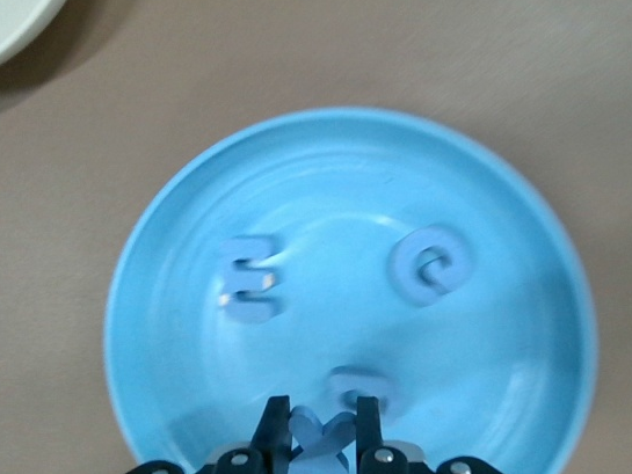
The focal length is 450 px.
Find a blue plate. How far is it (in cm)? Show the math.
Location: (484, 366)
Edges: (114, 280), (592, 310)
Size in pixels = √((592 − 114)² + (310 − 280)²) = 479 px
Physical size ≈ 19.2 cm
Depth = focal length × physical size / size in pixels = 450 × 19.2 / 479 = 18.0 cm
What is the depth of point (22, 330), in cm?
21.7
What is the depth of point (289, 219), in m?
0.20
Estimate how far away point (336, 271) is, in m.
0.20
